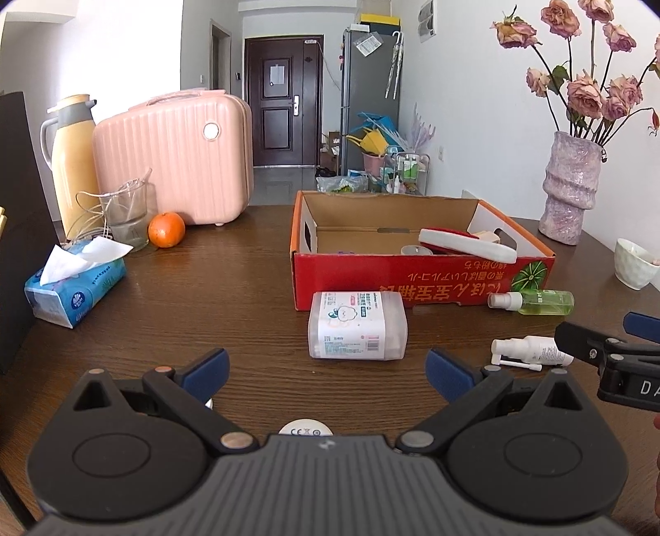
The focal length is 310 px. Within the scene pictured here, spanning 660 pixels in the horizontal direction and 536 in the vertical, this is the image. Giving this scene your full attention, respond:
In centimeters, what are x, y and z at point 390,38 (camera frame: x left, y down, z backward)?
(-59.5, -226.6, -226.4)

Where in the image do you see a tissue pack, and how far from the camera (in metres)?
(74, 285), 0.278 metres

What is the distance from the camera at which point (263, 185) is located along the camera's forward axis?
367.8 centimetres

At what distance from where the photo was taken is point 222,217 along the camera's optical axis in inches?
20.26

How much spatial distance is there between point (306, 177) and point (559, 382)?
13.583 ft

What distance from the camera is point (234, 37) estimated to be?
314.0 cm

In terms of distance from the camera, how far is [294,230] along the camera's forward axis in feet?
1.11

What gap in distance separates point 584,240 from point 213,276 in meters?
0.83

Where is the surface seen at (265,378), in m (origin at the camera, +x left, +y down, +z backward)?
(0.054, 0.088, -0.249)

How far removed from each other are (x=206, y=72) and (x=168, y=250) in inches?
125.15

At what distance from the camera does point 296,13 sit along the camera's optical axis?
128.51 inches

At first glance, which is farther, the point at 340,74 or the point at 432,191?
the point at 340,74

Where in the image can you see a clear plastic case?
(357, 326)

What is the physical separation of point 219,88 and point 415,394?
13.738ft

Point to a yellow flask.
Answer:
(72,165)

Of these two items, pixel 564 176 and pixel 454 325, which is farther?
pixel 564 176

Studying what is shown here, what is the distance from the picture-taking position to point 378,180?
2.44 metres

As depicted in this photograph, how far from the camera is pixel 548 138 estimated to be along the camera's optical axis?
2.570 ft

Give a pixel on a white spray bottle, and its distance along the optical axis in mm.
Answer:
[532, 351], 244 mm

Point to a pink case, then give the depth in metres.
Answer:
(177, 161), 0.452 metres

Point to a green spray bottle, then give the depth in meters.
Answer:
(536,302), 0.309 meters

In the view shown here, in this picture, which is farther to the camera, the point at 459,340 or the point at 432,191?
the point at 432,191

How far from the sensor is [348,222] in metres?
0.52
